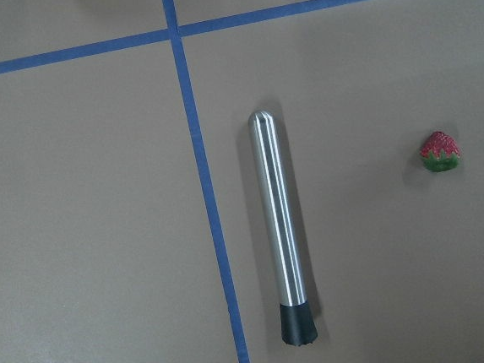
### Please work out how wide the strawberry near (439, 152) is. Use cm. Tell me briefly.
A gripper closing on the strawberry near (439, 152) needs an opening of about 3.3 cm.

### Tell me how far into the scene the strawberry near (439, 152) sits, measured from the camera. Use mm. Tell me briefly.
From where the picture was taken, the strawberry near (439, 152) is about 342 mm away.

